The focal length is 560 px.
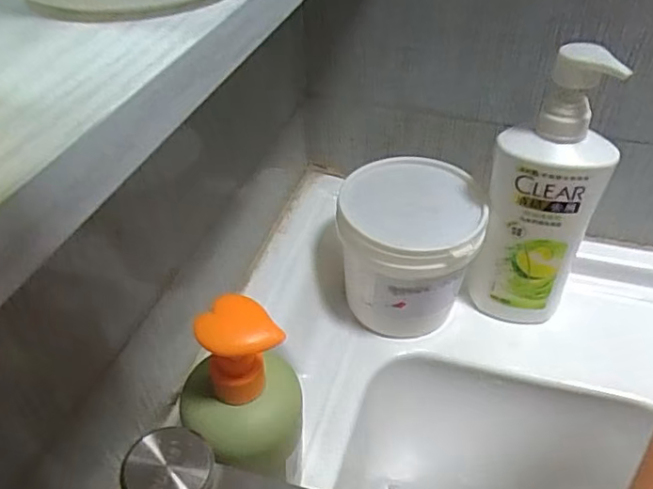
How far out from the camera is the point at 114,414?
0.345 meters

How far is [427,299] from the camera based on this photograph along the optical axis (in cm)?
48.6

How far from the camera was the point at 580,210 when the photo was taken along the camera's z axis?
43.7cm

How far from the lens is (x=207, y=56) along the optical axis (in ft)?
0.523

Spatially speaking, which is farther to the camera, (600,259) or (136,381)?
(600,259)

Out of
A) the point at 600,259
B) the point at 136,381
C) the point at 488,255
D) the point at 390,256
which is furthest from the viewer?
the point at 600,259

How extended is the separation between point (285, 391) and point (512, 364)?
25.4 centimetres

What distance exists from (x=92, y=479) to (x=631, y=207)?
1.674 ft

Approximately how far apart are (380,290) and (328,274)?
2.45 inches

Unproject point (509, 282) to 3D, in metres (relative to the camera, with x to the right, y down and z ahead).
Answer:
(0.162, 0.034, 0.499)

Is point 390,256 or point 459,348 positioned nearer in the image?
point 390,256

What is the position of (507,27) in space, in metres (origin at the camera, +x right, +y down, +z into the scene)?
(0.153, -0.184, 0.477)

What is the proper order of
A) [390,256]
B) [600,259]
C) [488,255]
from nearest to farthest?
[390,256] → [488,255] → [600,259]

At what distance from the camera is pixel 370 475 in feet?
1.747

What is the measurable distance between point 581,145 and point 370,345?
24.4 cm

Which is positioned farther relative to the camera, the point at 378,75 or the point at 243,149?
the point at 243,149

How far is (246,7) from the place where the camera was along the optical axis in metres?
0.179

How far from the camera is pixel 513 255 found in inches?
18.82

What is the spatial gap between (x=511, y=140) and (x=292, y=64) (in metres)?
0.207

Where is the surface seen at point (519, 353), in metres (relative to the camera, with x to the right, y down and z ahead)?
(0.177, 0.099, 0.515)

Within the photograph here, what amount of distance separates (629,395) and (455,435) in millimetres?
152

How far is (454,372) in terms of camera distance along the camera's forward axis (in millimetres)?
512

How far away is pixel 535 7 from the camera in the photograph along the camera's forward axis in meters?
0.463
